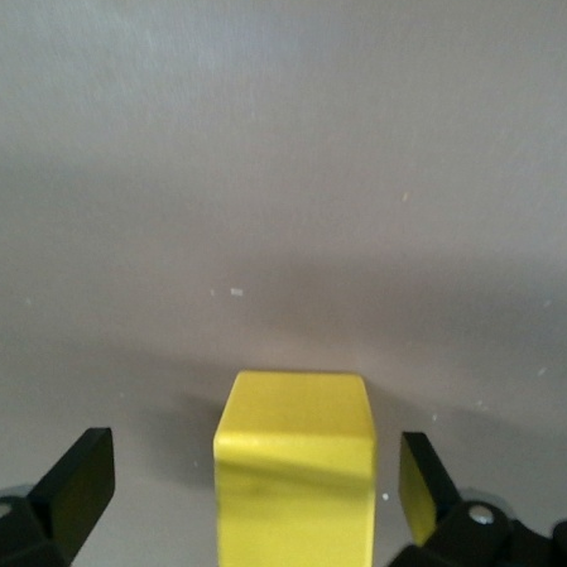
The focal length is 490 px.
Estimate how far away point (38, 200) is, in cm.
18.6
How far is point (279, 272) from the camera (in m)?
0.19
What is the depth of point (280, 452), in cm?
14.5
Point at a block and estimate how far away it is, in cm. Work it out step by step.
Pixel: (294, 437)
Endpoints: (215, 469), (375, 469)
Size in the image = 375 - 215 = 160 px
Real size ≈ 4.8 cm
Distance = focal length × real size / size in the image = 490 × 4.8 / 160 = 14.7 cm
